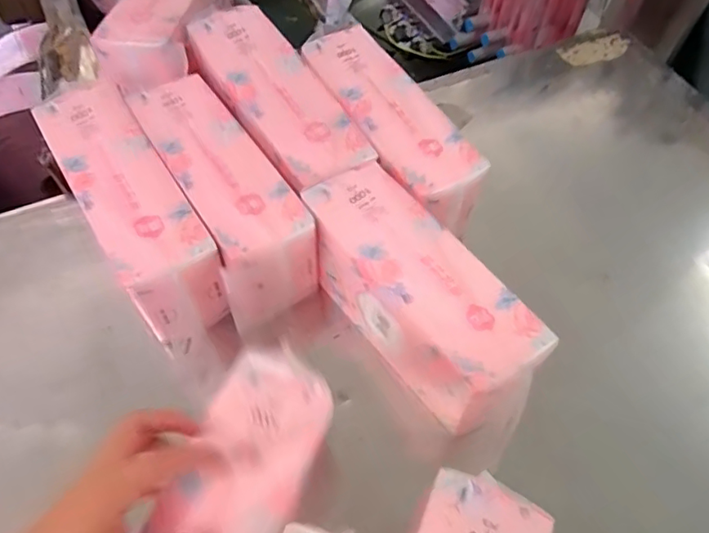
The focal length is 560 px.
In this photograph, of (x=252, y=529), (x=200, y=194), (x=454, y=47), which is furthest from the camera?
(x=454, y=47)

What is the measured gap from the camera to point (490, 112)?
139.5 cm

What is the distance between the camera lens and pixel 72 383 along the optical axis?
56.0 centimetres

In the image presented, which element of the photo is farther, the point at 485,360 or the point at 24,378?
the point at 24,378

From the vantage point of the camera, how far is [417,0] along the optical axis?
200.3 cm

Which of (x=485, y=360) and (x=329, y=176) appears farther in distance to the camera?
(x=329, y=176)

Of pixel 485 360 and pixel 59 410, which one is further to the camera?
pixel 59 410

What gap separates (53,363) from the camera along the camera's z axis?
0.569 meters

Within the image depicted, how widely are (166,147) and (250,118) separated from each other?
0.090 m

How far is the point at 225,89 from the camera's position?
601 millimetres

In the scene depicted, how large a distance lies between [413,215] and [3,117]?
3.582ft

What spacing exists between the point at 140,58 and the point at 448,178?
1.162 ft

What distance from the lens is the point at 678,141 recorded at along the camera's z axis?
117.2 cm

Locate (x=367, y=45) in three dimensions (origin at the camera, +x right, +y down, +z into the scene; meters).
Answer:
(0.016, -0.254, 0.641)

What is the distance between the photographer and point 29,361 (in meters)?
0.571

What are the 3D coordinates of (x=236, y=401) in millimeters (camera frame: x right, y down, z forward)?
(-90, 103, 423)

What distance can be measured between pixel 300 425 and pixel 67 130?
385 mm

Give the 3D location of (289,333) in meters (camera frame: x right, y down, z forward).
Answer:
(-0.074, 0.076, 0.632)

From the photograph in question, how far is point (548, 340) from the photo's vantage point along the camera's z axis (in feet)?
1.511

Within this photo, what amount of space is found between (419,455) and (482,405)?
9.5 cm

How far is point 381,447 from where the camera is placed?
534mm

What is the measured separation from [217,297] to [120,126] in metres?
0.200

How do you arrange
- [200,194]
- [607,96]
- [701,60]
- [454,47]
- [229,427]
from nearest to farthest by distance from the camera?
[229,427]
[200,194]
[607,96]
[701,60]
[454,47]
